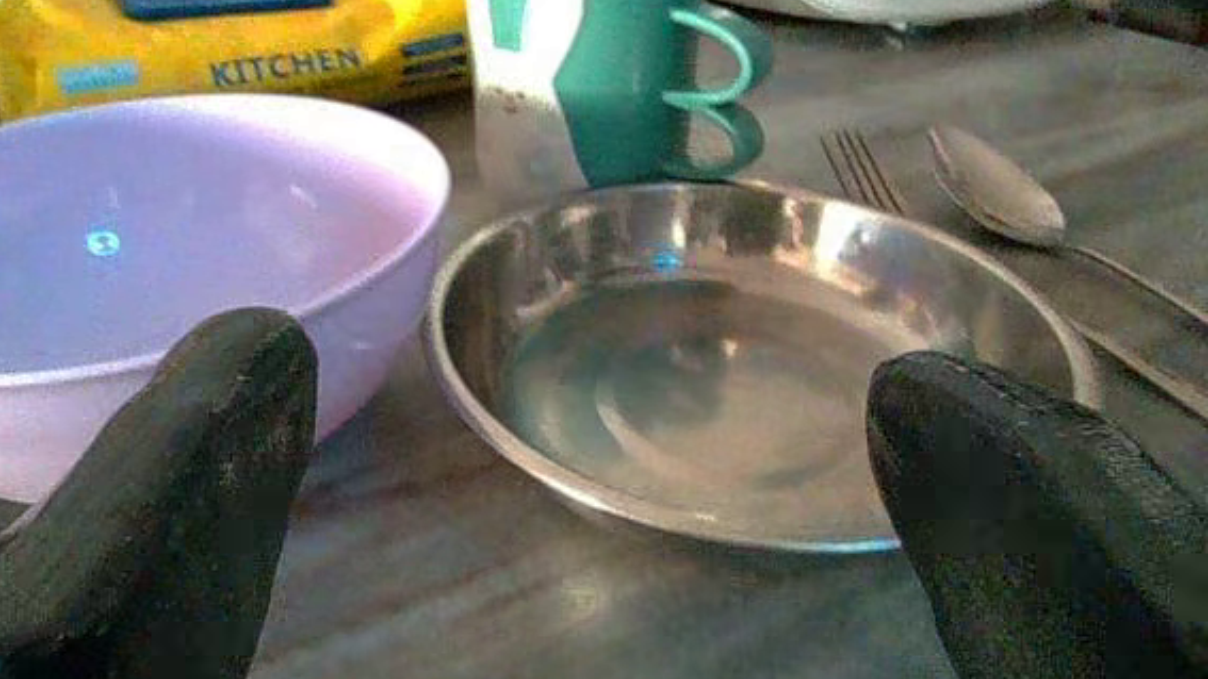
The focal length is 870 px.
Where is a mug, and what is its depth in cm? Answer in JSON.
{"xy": [584, 26], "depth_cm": 26.0}
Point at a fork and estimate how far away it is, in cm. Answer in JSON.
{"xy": [851, 156], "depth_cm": 37.3}
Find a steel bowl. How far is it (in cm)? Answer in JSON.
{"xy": [665, 348], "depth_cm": 23.6}
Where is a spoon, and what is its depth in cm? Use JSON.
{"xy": [998, 192], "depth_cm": 31.5}
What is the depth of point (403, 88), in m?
0.391
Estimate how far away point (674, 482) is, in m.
0.197
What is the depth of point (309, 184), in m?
0.234
